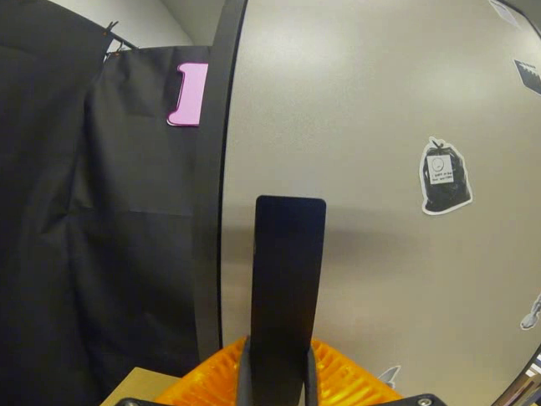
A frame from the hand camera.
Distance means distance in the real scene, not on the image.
The estimated distance from pixel column 201, row 235 to pixel column 170, row 274 is 80.8 centimetres.
Judging by eye, pixel column 425, row 161 is 15.1 centimetres from the camera.
The camera is separated from pixel column 154, row 391 by 49.7 centimetres.
In this photo, of pixel column 170, row 274 and pixel column 201, row 235, the one closer to the camera is pixel column 201, row 235.
The distance of pixel column 154, row 391 from pixel column 425, row 161 is about 78.8 centimetres.
Checking pixel column 341, row 125 against pixel column 90, row 213, the farther from the camera turns out to be pixel column 90, row 213.
